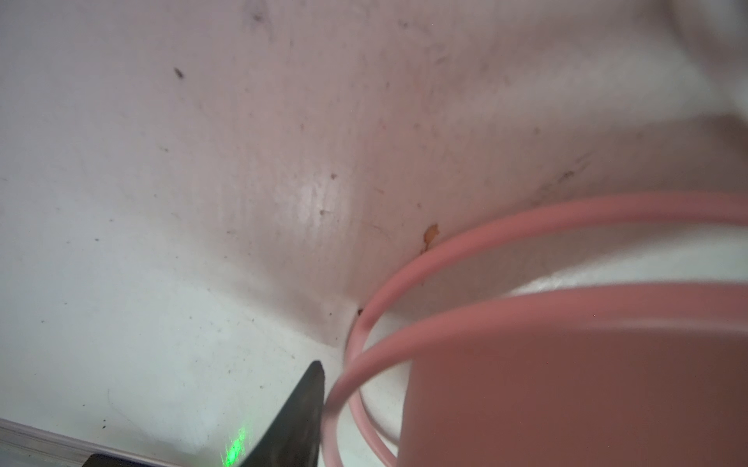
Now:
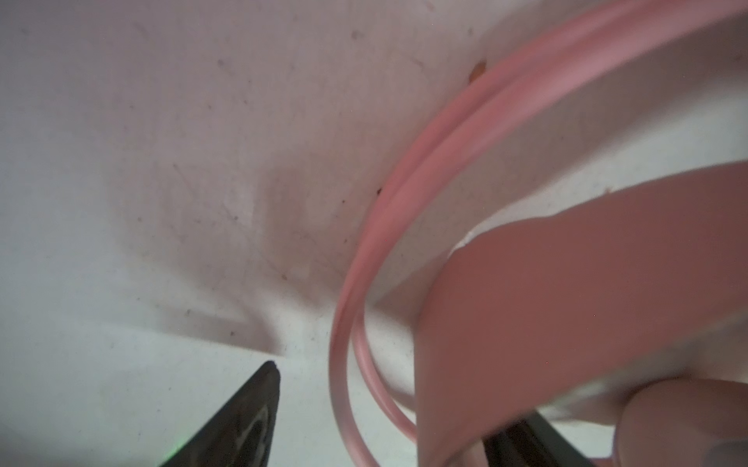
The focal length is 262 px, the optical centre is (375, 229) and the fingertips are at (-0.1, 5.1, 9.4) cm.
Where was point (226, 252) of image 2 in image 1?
[249, 339]
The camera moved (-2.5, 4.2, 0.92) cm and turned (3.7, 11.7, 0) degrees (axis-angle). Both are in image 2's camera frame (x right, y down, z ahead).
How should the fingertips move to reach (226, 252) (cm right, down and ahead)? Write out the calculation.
Same point in image 1: (249, 339)
Lens distortion: small
Without the rotation = (249, 339) rotated by (-3.7, -11.7, 0) degrees = (169, 376)
Disparity in y = 376 - 252 = 124 px
Pixels from centre = 376 - 229 = 147 px
Depth = (focal length * move down - pixels from centre * move ahead) / disparity = (262 * 4.2 - 147 * 0.92) / 124 = (1100.4 - 135.24) / 124 = 965.16 / 124 = 7.8 cm
Right of the camera = (x - centre x) * depth / focal length = (226 - 375) * 7.8 / 262 = -4.4 cm
Down from the camera = (y - centre y) * depth / focal length = (252 - 229) * 7.8 / 262 = 0.7 cm
From the fingertips = (right, down, depth) - fingertips = (-4.4, 0.7, 7.8) - (-0.1, 5.1, 9.4) = (-4.3, -4.4, -1.6) cm
Between the fingers? no
